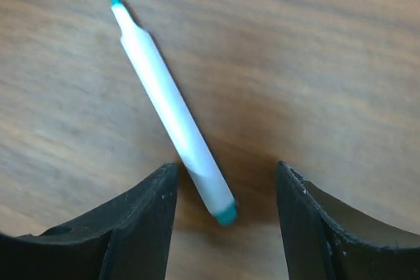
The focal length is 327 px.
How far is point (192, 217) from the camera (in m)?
0.156
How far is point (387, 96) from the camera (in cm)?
14.5
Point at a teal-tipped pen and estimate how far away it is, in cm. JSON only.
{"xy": [168, 105], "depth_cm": 14.2}
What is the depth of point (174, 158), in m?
0.152
